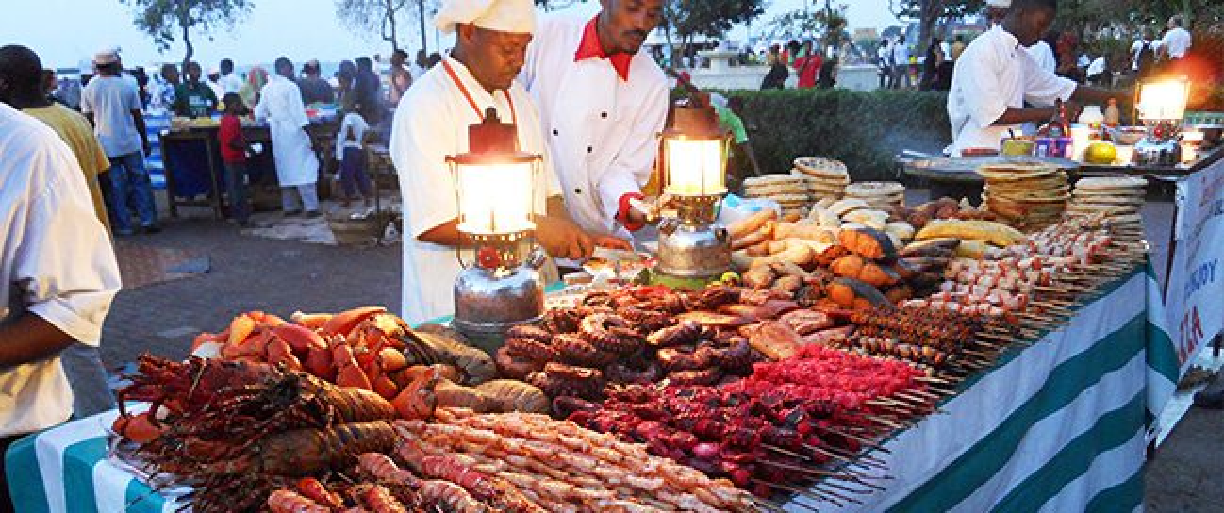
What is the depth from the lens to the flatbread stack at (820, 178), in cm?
519.1
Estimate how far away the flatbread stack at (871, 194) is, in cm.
491.0
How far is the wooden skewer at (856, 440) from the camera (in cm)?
217.2
